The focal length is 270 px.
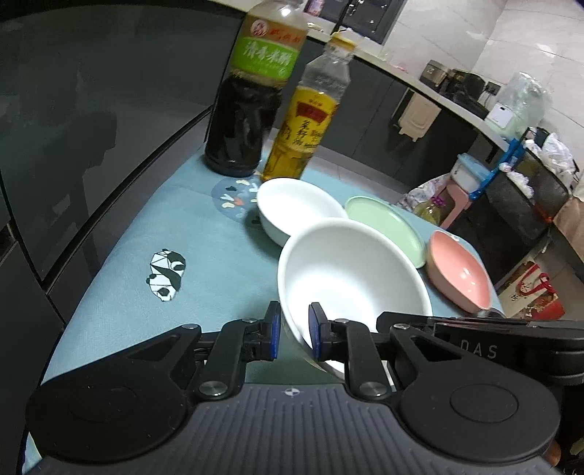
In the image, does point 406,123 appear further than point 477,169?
Yes

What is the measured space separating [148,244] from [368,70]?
1573 millimetres

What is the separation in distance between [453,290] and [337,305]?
23.0cm

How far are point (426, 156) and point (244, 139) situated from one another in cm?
165.0

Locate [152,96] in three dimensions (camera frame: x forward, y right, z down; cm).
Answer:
(37.3, -23.7, -25.3)

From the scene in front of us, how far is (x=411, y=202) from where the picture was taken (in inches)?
59.33

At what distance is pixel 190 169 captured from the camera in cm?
33.4

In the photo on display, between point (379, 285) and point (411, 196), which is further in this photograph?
point (411, 196)

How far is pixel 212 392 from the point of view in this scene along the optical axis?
59 millimetres

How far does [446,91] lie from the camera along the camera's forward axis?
52.56 inches

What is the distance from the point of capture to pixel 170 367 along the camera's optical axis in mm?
66

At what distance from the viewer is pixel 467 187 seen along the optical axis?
1.125 meters

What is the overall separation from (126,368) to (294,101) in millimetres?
313

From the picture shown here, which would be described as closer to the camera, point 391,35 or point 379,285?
point 379,285

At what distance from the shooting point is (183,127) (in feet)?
1.972

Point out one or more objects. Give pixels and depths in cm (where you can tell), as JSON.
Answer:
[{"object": "pink squarish bowl", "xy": [460, 274], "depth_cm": 40.3}, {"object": "green plate", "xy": [387, 227]}, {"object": "yellow oil bottle", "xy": [307, 117], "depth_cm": 29.5}, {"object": "smaller white bowl", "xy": [296, 208], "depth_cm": 31.6}, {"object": "large white bowl", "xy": [350, 278], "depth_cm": 20.2}, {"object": "dark sauce bottle", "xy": [248, 102], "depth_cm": 28.8}]

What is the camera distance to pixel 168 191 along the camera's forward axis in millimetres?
292

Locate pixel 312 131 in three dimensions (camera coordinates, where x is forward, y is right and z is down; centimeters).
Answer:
(30.7, 2.5, -13.5)
